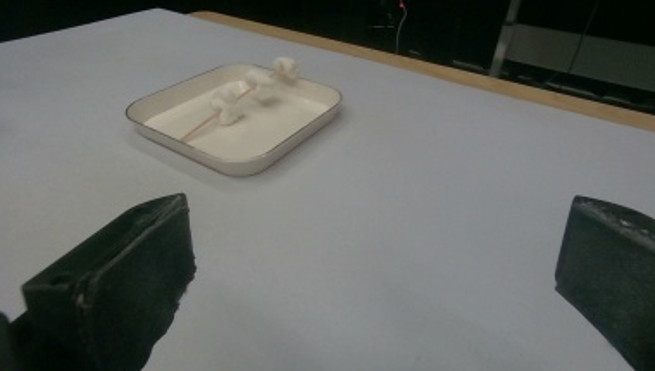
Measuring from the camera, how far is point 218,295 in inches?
7.81

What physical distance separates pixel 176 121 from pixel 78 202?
116mm

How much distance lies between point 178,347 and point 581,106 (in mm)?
459

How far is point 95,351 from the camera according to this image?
0.185 ft

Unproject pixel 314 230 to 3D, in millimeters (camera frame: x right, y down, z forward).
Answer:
(-8, 28, 237)

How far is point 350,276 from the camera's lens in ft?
0.687

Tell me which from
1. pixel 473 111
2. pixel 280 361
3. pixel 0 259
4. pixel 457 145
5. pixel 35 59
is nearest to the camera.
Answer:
pixel 280 361

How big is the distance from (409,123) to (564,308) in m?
0.202

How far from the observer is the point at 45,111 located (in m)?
0.354

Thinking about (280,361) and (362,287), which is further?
(362,287)

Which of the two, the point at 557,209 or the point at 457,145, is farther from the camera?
the point at 457,145

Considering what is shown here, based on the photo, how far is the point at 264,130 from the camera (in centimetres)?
33.0

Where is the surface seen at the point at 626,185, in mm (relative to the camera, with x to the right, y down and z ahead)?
(228, 0, 278)

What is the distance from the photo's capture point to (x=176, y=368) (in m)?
0.168

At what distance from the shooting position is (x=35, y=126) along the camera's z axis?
331 mm

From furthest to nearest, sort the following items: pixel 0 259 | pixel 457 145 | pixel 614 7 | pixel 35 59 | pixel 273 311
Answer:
pixel 614 7 → pixel 35 59 → pixel 457 145 → pixel 0 259 → pixel 273 311

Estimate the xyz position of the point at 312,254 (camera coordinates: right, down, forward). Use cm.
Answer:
(-0.8, 4.1, 22.2)

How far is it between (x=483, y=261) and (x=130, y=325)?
20.0 cm

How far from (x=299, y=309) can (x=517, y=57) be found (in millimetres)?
1752

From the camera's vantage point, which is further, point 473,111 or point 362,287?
point 473,111

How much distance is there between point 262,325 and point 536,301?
145mm

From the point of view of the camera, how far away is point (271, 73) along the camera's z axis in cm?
39.2

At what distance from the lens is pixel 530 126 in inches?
13.67
